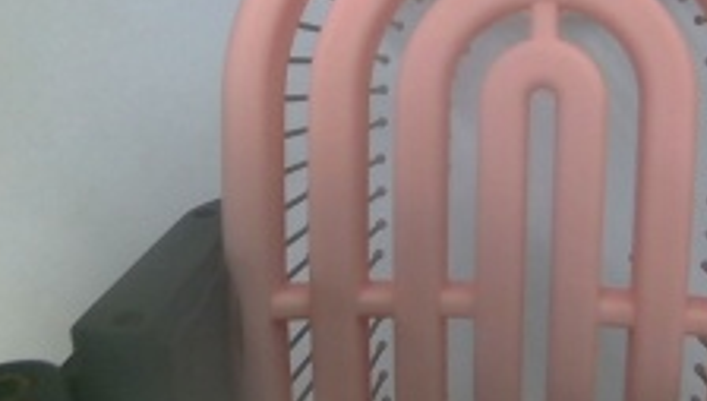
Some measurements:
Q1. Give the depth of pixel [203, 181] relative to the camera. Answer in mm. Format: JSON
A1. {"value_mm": 208}

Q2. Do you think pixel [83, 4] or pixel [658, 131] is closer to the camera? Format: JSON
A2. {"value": "pixel [658, 131]"}

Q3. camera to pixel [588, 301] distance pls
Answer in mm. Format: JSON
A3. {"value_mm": 73}

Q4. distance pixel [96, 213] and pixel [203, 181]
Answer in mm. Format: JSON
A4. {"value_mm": 33}

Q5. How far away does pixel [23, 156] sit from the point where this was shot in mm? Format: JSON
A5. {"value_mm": 221}

